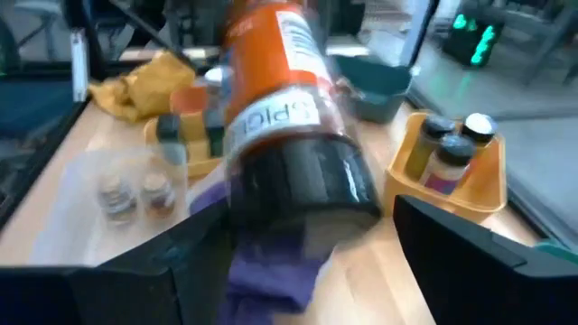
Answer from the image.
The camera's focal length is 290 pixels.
<question>The yellow tray at (482, 183) remains still. In the picture, must the jar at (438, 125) travel down or up to get to it?</question>
<answer>down</answer>
<question>To be placed on the lid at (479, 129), does the yellow tray at (482, 183) have to go down or up in the frame?</question>
<answer>up</answer>
<question>As seen in the picture, which way should the gripper move horizontally to close the gap between itself and the lid?</question>
<answer>right</answer>
<question>Is the yellow tray at (482, 183) placed to the right of the hand? Return a boolean.</question>
<answer>true</answer>
<question>If the jar moves to the left, does it get farther from the gripper? Return a boolean.</question>
<answer>false</answer>
<question>Assess: does a 41 centimetres forward motion of the gripper take the fingertips past the jar? Return a boolean.</question>
<answer>true</answer>
<question>In the direction the gripper is pointing, would moving 12 centimetres take the fingertips beyond the lid? Return a boolean.</question>
<answer>false</answer>
